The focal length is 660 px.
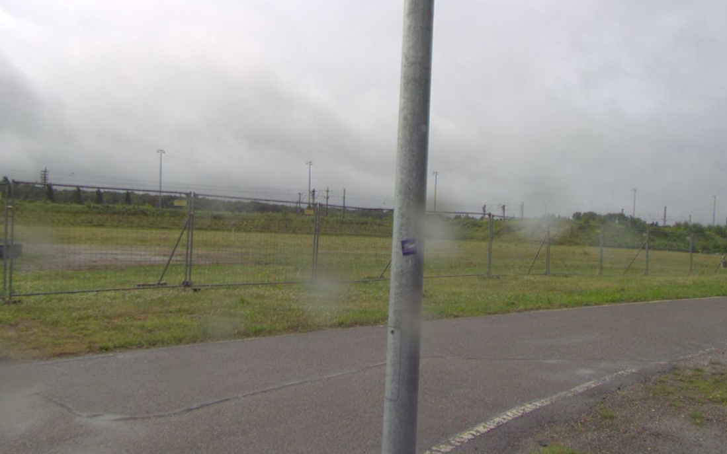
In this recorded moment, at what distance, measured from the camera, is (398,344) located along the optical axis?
7.88 metres

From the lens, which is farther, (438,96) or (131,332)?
(131,332)

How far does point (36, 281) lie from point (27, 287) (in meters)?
1.47

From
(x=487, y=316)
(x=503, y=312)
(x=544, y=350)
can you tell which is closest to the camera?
(x=544, y=350)

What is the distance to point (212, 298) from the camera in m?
11.3

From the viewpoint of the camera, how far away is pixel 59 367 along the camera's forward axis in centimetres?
583

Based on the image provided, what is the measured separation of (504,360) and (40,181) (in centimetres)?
814

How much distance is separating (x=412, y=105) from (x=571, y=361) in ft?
17.7

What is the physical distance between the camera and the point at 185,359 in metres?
6.38

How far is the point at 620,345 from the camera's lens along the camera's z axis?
8.97 metres

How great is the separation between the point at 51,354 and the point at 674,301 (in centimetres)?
1341

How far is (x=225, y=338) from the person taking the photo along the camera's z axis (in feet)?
24.8

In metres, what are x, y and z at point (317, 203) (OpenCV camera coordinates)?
(-1.10, -0.52, 15.56)

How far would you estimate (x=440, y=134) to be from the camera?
323 cm

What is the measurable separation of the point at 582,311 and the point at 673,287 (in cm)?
801

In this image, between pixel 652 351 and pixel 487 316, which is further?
pixel 487 316

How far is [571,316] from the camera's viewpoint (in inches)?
457

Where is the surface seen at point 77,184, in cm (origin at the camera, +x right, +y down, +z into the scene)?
(-505, -73, 1142)

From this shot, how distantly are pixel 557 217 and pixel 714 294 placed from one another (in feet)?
20.9

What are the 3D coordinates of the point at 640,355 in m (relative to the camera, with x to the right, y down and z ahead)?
(3.51, 1.58, 8.40)

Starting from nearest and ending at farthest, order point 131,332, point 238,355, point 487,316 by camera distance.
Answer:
1. point 238,355
2. point 131,332
3. point 487,316

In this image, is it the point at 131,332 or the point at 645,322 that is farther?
the point at 645,322

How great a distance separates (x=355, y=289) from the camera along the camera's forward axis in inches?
550
